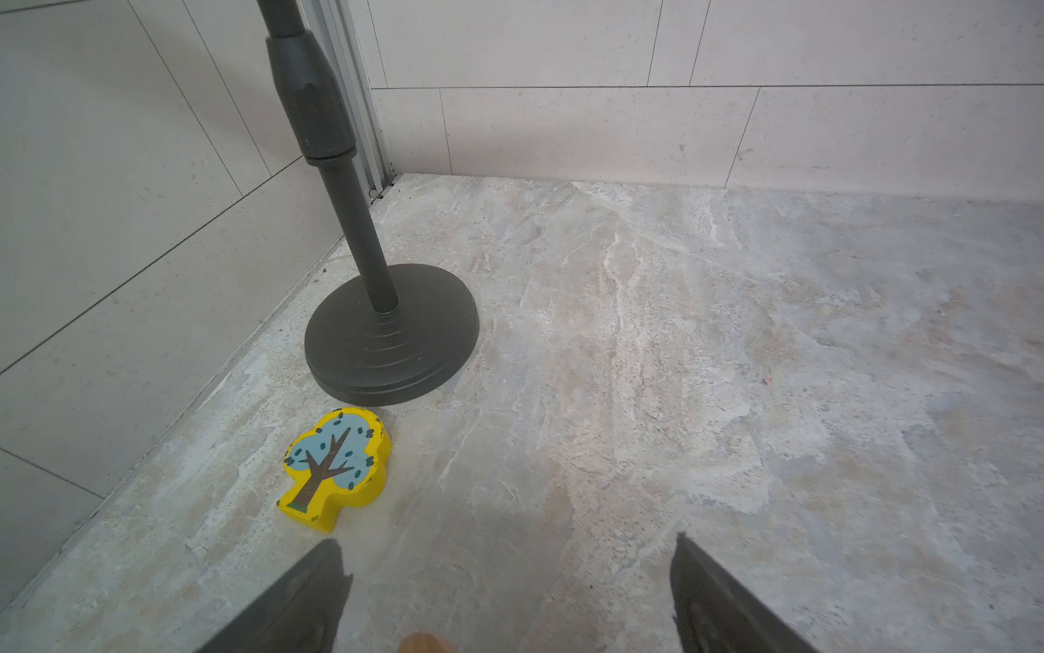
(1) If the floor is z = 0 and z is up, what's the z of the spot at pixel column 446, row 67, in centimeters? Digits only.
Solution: 8.7
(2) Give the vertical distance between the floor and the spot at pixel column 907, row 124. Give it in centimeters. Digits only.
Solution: 3.8
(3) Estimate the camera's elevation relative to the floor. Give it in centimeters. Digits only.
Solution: 17.3
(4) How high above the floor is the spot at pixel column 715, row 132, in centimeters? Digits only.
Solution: 3.2
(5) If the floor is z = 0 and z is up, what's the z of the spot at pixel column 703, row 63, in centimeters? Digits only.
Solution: 8.3
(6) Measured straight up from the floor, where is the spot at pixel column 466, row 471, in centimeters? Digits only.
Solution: 0.0
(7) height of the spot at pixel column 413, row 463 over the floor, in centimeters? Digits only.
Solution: 0.0
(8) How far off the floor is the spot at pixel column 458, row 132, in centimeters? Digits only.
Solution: 3.3
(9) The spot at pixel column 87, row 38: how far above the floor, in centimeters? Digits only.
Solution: 15.1
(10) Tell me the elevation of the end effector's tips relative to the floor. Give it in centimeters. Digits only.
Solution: 6.9
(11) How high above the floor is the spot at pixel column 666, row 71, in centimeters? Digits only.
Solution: 7.9
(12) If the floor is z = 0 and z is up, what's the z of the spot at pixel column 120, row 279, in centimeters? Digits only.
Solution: 5.2
